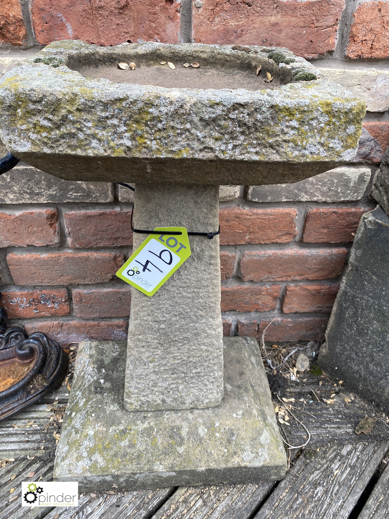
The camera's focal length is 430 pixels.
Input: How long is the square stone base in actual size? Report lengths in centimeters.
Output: 38.3 centimetres end to end.
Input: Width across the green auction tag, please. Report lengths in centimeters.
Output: 6.6 centimetres, roughly.
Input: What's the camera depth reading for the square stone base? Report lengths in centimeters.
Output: It's about 76.1 centimetres away.
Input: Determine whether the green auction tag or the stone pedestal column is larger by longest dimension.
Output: Looks like the stone pedestal column.
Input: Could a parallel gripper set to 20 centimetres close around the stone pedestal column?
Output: Yes
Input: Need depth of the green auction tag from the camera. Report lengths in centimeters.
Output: It's roughly 66.7 centimetres from the lens.
